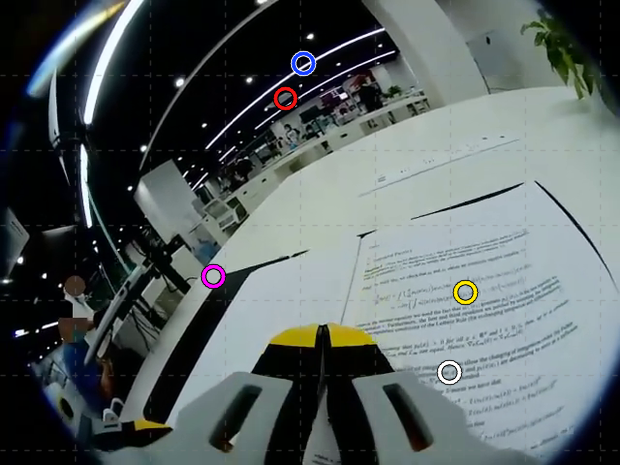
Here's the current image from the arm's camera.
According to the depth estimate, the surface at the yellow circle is 9.2 centimeters from the camera.
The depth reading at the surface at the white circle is 6.5 centimeters.
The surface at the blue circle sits 343.5 centimeters from the camera.
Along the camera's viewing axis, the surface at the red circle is 503.6 centimeters out.
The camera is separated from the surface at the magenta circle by 39.9 centimeters.
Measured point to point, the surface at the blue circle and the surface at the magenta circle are 510.6 centimeters apart.
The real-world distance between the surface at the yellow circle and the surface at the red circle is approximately 657.6 centimeters.
